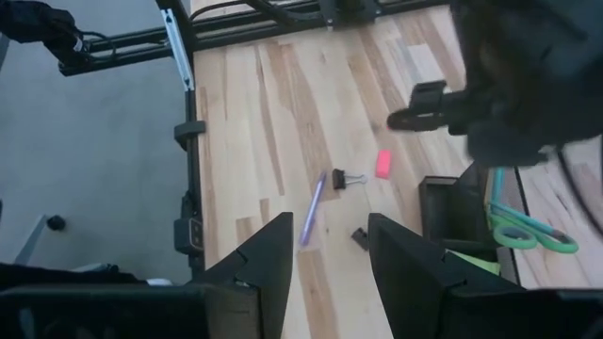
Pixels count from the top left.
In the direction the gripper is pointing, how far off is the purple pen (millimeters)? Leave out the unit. 320
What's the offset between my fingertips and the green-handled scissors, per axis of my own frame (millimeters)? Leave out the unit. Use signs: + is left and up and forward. (-237, -130, 205)
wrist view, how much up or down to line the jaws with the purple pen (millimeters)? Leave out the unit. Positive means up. -211
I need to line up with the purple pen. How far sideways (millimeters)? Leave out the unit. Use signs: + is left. 8
